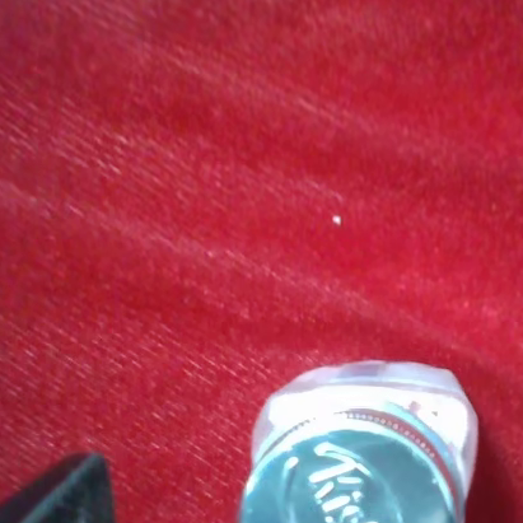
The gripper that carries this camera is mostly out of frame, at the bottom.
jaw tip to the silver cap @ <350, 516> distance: 0.6 inches
